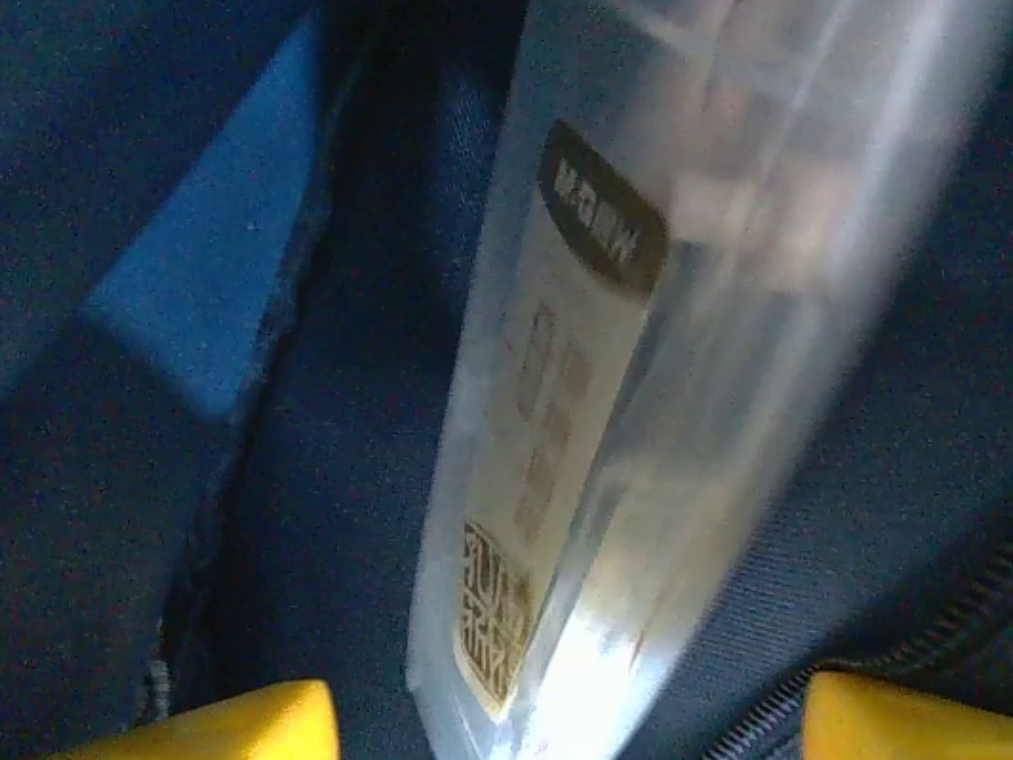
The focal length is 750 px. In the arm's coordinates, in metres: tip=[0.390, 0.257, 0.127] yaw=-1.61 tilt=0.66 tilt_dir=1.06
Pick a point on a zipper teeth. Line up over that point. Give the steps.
Zipper teeth: pixel (735, 745)
Going straight down, the gripper lands at: (621, 675)
Error right in the picture ≈ 0.015 m
Error up in the picture ≈ -0.008 m
Picture right, in the arm's axes = (cos(yaw), sin(yaw)) = (cos(-1.61), sin(-1.61)) = (-0.039, -0.999)
Picture up, in the arm's axes = (-sin(yaw), cos(yaw)) = (0.999, -0.039)
Move = error right × picture right + error up × picture up = 0.015 × (-0.039, -0.999) + (-0.008) × (0.999, -0.039) = (-0.009, -0.015) m
Goal = tip + move = (0.390, 0.257) + (-0.009, -0.015) = (0.381, 0.242) m
Length of the move = √((-0.009)² + (-0.015)²) = 0.017 m
Lined up already (within 0.02 m)? 0.017 < 0.02, so yes
